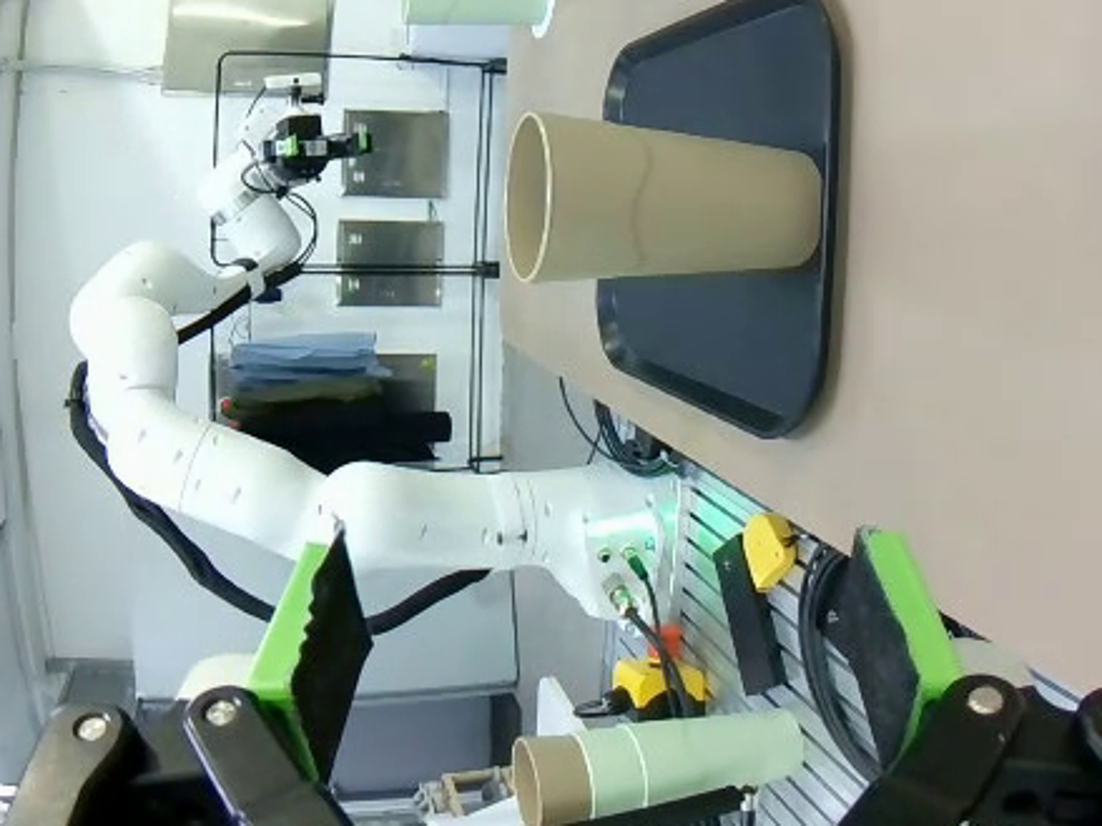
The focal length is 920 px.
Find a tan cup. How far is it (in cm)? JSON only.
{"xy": [653, 202], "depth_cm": 43.7}
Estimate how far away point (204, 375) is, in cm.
402.5
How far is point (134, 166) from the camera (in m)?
3.995
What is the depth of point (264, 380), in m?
4.026
